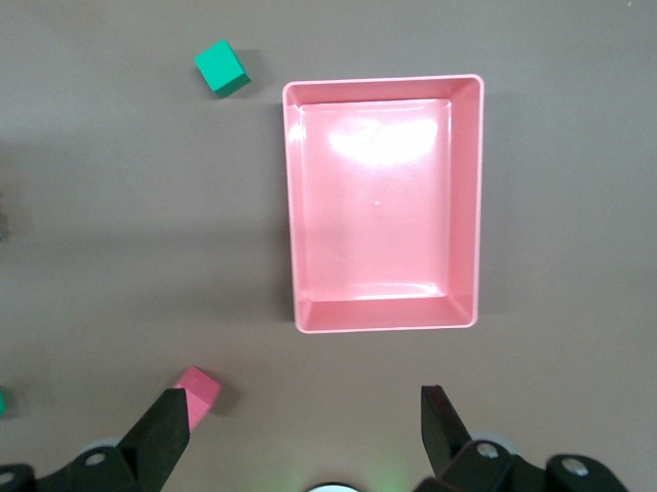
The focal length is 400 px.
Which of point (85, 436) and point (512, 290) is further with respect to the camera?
point (85, 436)

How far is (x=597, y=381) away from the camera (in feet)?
2.142

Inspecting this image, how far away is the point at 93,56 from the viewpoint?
0.557 m

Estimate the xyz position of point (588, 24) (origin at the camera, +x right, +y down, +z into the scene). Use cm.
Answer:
(35.6, -30.9, 54.4)

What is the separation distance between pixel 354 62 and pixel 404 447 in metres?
0.627

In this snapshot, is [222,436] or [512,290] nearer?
[512,290]

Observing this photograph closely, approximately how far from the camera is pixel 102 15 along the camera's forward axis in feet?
1.791

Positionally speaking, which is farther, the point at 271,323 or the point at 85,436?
the point at 85,436

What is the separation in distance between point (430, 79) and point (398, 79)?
0.038 m

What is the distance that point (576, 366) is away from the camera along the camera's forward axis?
2.125 ft

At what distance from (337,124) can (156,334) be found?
0.439 m

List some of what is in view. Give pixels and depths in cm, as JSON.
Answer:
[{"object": "pink tray", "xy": [467, 206], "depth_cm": 53.6}]

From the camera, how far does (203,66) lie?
0.514 meters

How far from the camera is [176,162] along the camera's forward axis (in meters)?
0.586

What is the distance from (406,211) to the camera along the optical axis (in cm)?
59.7

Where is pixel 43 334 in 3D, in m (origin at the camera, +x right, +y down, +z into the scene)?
(-0.470, 0.143, 0.644)

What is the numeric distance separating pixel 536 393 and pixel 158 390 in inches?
24.91

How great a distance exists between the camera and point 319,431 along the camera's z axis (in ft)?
2.218
